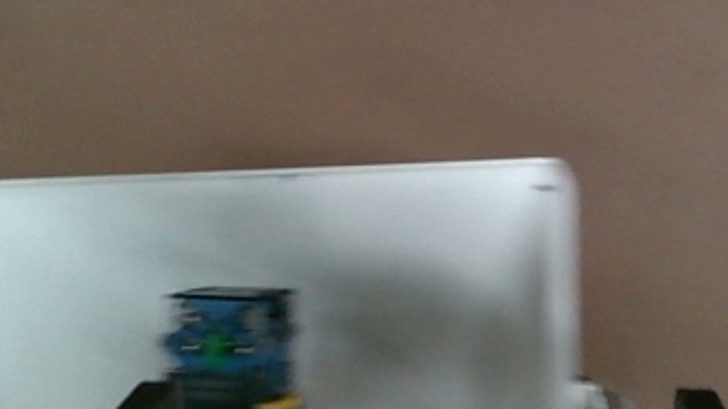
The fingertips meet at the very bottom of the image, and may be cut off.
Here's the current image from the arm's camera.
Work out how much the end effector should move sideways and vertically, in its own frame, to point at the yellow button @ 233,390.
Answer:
left by 7.3 cm; down by 4.9 cm
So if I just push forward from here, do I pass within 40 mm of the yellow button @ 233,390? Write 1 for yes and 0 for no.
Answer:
0
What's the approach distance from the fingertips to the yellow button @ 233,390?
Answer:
10.6 cm
